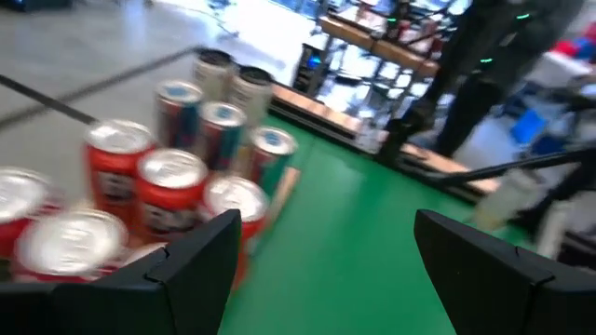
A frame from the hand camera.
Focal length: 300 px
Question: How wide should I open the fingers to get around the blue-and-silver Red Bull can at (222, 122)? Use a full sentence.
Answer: To fit around the blue-and-silver Red Bull can at (222, 122), the fingers should spread 4.9 cm.

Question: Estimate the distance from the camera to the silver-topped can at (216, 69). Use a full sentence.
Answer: Relative to the camera, the silver-topped can at (216, 69) sits at a depth of 41.2 cm.

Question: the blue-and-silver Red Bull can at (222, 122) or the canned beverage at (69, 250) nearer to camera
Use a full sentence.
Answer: Between the blue-and-silver Red Bull can at (222, 122) and the canned beverage at (69, 250), the one more in the foreground is the canned beverage.

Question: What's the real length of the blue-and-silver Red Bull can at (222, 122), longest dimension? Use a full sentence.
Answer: Taking its longest dimension, the blue-and-silver Red Bull can at (222, 122) measures about 8.4 cm.

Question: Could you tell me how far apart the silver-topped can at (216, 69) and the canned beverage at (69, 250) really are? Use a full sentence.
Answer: From the silver-topped can at (216, 69) to the canned beverage at (69, 250) it is 29.2 cm.

